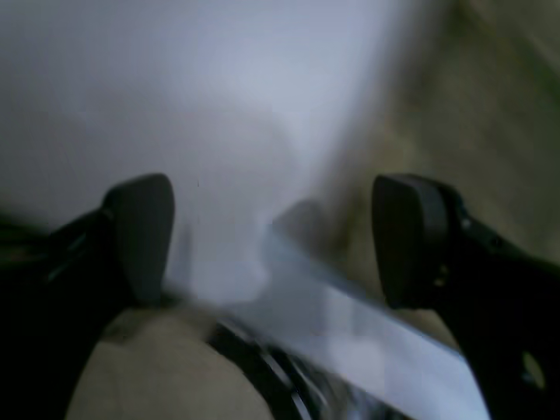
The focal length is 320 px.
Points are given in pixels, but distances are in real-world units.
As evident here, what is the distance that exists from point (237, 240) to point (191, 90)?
0.232 ft

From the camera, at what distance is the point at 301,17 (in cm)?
14.7

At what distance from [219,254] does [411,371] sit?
0.312ft

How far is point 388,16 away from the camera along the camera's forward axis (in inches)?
5.80

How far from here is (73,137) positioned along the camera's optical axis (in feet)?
0.47

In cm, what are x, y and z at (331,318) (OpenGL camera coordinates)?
(2.2, -4.6, -13.4)

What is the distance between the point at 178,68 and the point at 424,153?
0.386 ft

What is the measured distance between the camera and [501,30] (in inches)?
5.81

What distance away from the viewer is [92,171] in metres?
0.14

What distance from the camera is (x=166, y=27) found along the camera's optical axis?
14.7 centimetres

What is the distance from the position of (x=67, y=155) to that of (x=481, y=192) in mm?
185

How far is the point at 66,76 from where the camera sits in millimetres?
145

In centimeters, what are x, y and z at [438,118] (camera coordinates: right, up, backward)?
(7.2, 4.1, -14.3)

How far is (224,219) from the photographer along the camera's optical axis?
5.44 inches

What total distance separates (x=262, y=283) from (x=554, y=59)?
0.559ft

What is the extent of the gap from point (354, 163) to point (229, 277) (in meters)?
0.07

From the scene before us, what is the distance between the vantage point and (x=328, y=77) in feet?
0.47

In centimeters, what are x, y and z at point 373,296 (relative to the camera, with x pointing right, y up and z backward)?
(4.0, -3.7, -13.5)
